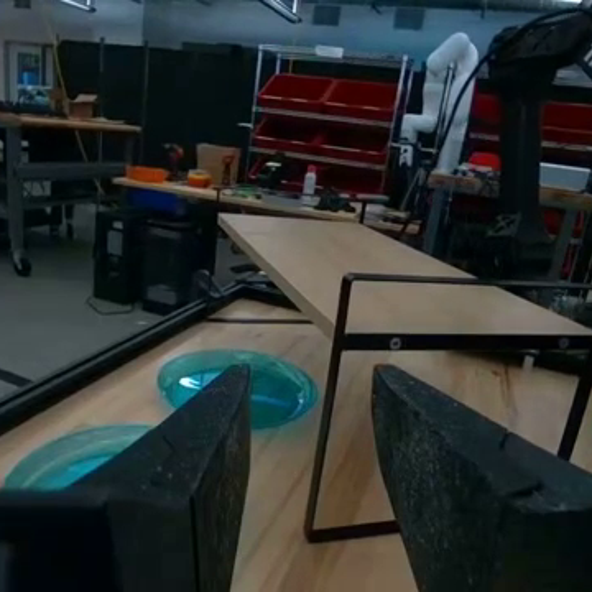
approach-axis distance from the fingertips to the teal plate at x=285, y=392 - 0.378 meters.
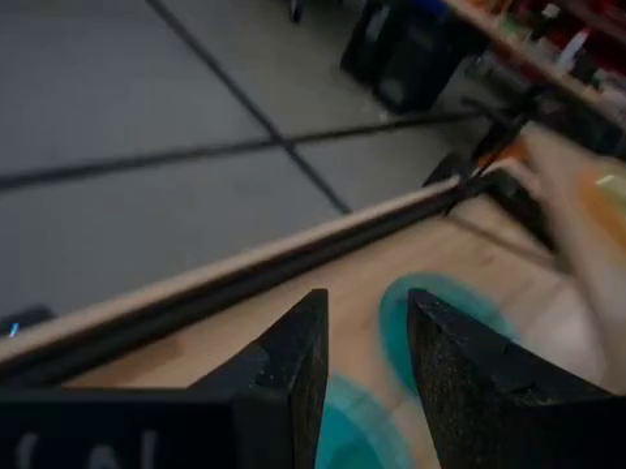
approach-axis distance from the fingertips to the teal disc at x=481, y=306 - 0.276 meters.
